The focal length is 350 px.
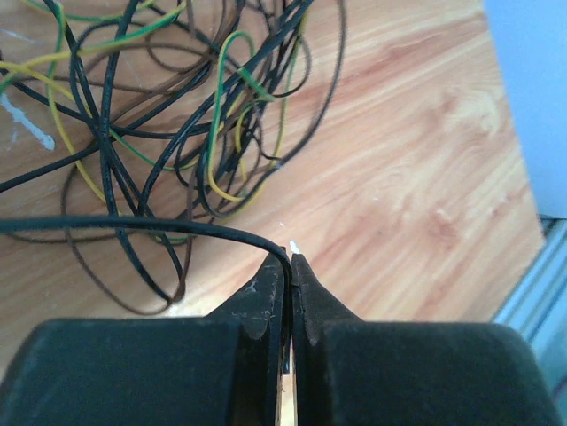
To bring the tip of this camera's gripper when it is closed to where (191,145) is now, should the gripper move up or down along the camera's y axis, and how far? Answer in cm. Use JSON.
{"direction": "up", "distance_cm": 5.4}

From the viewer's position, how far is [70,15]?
146 millimetres

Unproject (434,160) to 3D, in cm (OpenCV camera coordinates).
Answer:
(11.9, -4.6, 28.2)

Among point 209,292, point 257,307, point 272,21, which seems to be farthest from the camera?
point 272,21

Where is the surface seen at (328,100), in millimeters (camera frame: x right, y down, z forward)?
(25, -74, 221)

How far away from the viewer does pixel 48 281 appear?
142mm

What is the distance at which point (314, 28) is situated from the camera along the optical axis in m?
0.216

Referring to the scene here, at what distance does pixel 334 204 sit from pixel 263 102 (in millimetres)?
78

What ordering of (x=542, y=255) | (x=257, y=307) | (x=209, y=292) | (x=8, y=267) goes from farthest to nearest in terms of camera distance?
1. (x=542, y=255)
2. (x=209, y=292)
3. (x=8, y=267)
4. (x=257, y=307)

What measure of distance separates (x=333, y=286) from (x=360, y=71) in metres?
0.147

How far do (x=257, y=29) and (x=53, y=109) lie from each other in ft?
0.373

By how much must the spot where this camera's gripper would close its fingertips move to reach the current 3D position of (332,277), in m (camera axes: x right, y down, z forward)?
(0.029, 0.021, 0.074)

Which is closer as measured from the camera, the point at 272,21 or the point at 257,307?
the point at 257,307

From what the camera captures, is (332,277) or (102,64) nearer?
(102,64)

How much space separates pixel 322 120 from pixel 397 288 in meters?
0.135

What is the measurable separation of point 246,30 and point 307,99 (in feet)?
0.171

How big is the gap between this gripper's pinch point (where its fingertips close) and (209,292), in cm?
5.5

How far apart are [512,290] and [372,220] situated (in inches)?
8.84

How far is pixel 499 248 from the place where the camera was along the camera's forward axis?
338 mm

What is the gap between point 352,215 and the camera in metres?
0.233

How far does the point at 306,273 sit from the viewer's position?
11.5 cm

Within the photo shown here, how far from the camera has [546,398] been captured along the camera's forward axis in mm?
31

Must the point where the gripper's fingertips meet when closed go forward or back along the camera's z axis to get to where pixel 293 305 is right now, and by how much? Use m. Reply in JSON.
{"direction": "back", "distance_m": 0.061}

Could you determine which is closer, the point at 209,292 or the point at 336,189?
the point at 209,292

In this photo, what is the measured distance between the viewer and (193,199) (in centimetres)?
17.4

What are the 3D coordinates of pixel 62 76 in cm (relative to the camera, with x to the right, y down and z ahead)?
(-9.6, -5.9, 14.5)

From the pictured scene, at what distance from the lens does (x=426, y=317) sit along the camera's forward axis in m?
0.276
